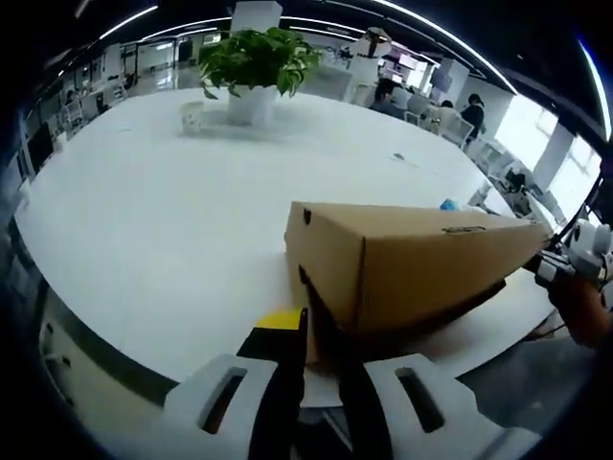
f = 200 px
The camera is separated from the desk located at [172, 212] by 0.272m.
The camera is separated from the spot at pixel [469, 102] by 2.422m.
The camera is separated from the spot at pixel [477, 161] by 2.613m.
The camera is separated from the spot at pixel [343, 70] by 1.429m.
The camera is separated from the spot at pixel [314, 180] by 0.397m.
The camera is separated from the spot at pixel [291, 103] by 0.764m.
